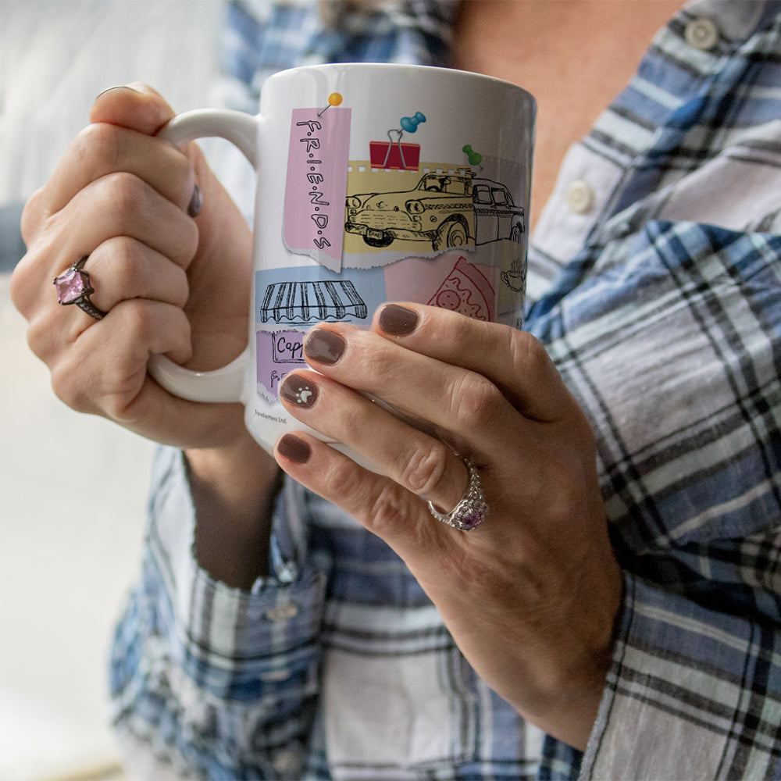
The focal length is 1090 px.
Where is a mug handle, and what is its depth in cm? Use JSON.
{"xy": [238, 366], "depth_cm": 36.2}
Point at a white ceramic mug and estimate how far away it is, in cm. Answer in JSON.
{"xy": [368, 211], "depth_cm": 31.5}
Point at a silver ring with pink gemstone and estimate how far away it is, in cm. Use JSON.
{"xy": [466, 505], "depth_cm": 32.2}
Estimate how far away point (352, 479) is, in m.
0.333
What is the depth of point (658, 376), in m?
0.410
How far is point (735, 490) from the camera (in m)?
0.405
